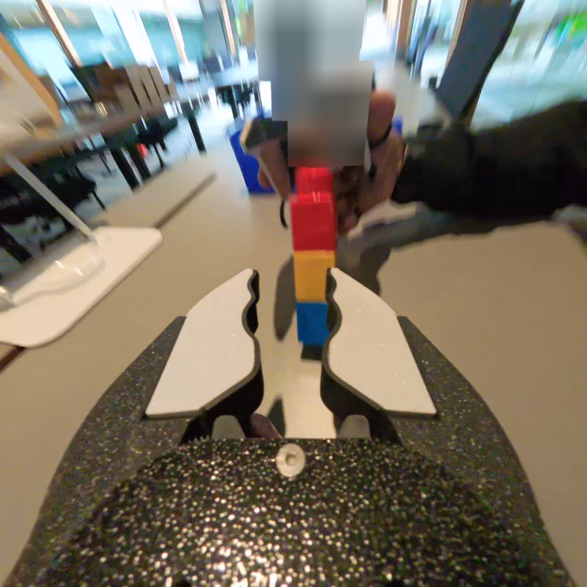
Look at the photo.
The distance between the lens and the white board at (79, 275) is 33.6 cm.
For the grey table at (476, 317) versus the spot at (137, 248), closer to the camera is the grey table at (476, 317).
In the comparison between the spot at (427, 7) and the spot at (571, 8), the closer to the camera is the spot at (571, 8).
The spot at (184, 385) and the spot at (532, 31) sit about 551.5 cm from each other.
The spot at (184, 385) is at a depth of 6.8 cm.
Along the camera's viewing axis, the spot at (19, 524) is 15.9 cm out.
